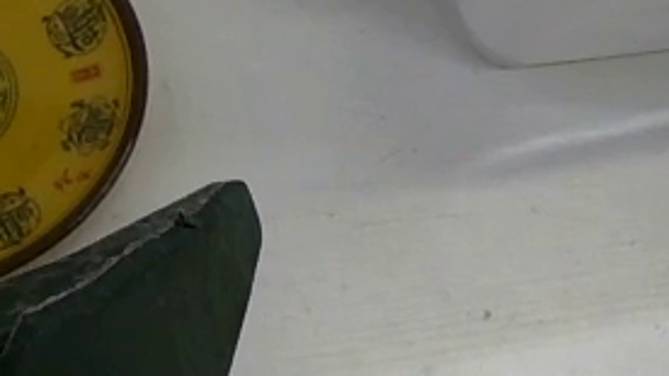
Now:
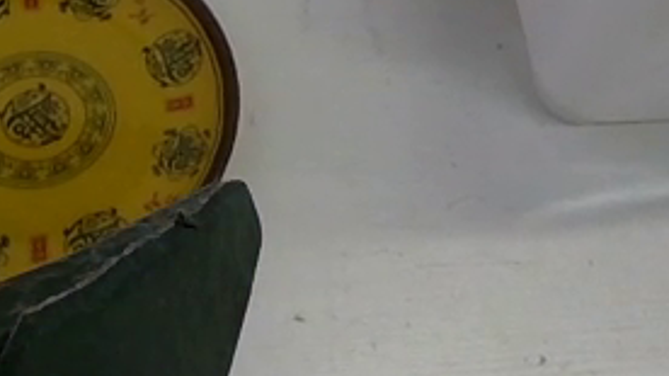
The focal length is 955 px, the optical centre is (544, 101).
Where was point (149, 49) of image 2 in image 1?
[49, 18]
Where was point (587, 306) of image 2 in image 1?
[532, 255]
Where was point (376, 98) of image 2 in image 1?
[298, 54]
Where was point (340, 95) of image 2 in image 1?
[259, 54]
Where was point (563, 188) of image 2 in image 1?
[501, 134]
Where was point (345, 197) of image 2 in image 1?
[270, 160]
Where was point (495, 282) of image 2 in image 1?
[434, 237]
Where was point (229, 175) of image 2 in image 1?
[144, 145]
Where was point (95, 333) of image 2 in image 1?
on the gripper
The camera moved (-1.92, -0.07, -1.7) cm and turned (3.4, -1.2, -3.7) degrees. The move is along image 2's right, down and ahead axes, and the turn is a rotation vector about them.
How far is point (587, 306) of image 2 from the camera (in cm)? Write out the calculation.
Same point in image 1: (532, 255)
Lens distortion: small
Corrected for the turn = (532, 255) rotated by (-3.4, 1.2, 3.7) degrees = (540, 313)
Parallax in x = 540 - 587 = -47 px
Pixels from centre = 540 - 544 = -4 px
Depth = (focal length * move right - pixels from centre * move ahead) / parallax = (955 * (-1.92) - (-4) * (-1.7)) / (-47) = (-1833.6 - 6.8) / (-47) = -1840.4 / (-47) = 39.2 cm
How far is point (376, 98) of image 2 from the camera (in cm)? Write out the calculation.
Same point in image 1: (298, 54)
Lens distortion: small
Corrected for the turn = (298, 54) rotated by (-3.4, 1.2, 3.7) degrees = (321, 96)
Parallax in x = 321 - 376 = -55 px
Pixels from centre = 321 - 544 = -223 px
Depth = (focal length * move right - pixels from centre * move ahead) / parallax = (955 * (-1.92) - (-223) * (-1.7)) / (-55) = (-1833.6 - 379.1) / (-55) = -2212.7 / (-55) = 40.2 cm
